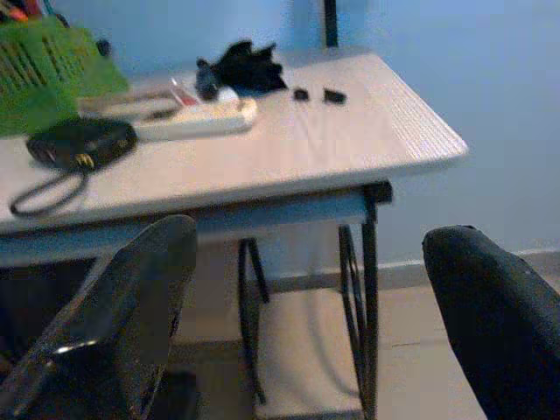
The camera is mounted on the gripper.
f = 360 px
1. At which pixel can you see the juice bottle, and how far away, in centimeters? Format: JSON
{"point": null, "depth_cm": null}
